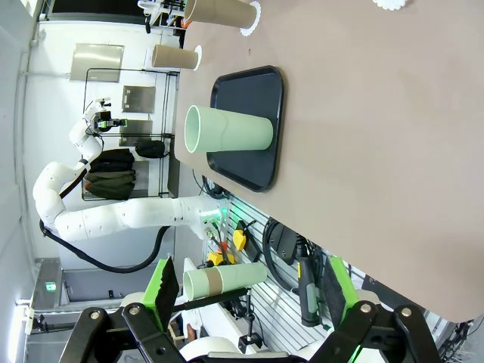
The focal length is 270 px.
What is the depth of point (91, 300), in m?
4.37
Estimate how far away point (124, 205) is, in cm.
90.7
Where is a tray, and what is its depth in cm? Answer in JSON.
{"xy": [252, 92], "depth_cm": 59.2}
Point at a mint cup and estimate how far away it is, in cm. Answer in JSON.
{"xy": [214, 130], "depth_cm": 45.9}
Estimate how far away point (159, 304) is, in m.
0.10
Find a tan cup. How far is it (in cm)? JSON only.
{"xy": [170, 57], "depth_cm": 84.5}
